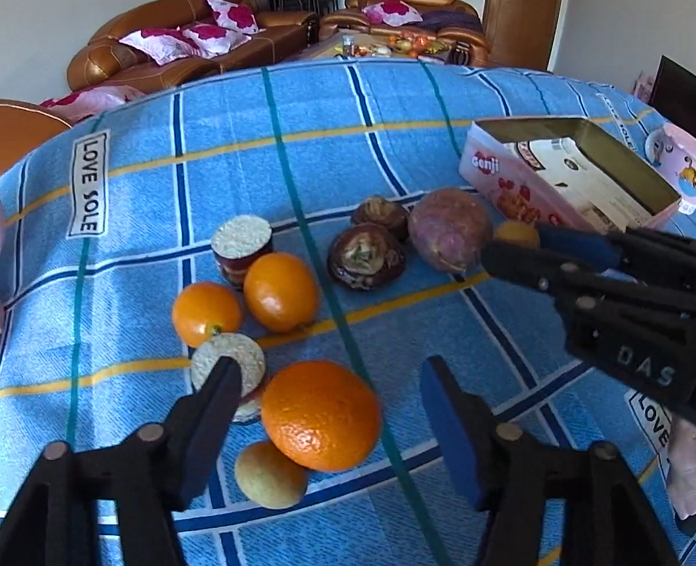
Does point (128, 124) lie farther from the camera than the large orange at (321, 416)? Yes.
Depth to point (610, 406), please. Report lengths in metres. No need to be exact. Maybe 0.14 metres.
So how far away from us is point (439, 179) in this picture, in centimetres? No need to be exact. 27 centimetres from the camera.
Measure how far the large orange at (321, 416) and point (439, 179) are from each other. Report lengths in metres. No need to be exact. They're about 0.22 metres apart.
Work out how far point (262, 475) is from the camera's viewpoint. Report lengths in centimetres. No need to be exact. Roughly 11 centimetres from the viewpoint.
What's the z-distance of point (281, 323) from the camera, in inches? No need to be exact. It's roughly 6 inches from the lens.
